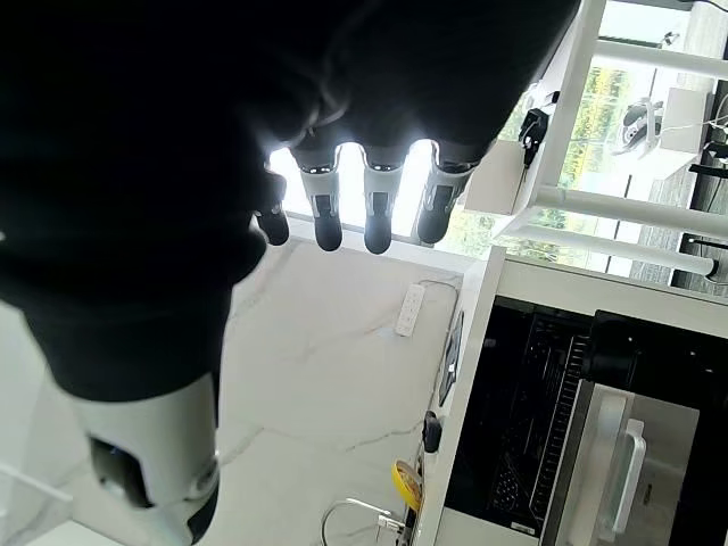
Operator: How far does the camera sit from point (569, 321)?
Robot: 0.83 m
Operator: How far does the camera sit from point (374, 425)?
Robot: 1.37 m
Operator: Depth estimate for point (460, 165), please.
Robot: 0.11 m
